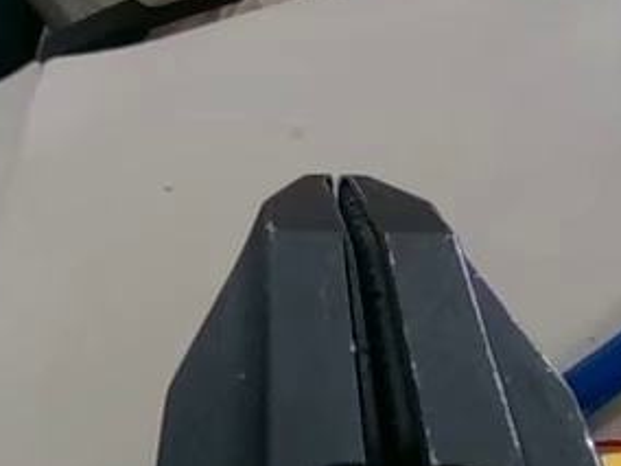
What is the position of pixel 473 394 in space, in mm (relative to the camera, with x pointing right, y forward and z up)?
(12, 65, -12)

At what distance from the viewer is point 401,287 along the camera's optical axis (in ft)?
0.24

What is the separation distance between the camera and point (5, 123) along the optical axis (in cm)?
51.8

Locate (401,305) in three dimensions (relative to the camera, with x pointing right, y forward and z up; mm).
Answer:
(7, 70, -6)

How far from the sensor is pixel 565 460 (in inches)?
2.51

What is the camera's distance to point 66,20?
875mm

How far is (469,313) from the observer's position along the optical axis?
2.83 inches

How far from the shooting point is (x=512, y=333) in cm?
7.2

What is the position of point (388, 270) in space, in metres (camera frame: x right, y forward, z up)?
(0.006, 0.074, -0.003)

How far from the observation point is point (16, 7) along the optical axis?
3.005 ft

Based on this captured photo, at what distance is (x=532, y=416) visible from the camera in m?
0.07

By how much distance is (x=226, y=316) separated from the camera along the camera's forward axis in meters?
0.07
